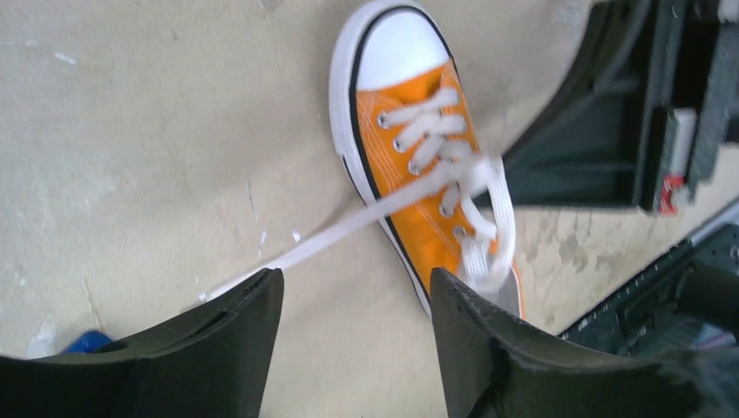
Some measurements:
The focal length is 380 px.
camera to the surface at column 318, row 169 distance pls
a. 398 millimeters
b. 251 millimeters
b. 251 millimeters
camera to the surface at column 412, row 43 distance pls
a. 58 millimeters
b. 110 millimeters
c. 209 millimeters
c. 209 millimeters
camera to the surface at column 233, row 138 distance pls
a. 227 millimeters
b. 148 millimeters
a. 227 millimeters
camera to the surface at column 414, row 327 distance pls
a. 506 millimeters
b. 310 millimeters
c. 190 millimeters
b. 310 millimeters
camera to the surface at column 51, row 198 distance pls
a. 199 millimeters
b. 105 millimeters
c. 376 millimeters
a. 199 millimeters
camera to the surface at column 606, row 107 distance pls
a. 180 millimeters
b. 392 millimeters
a. 180 millimeters
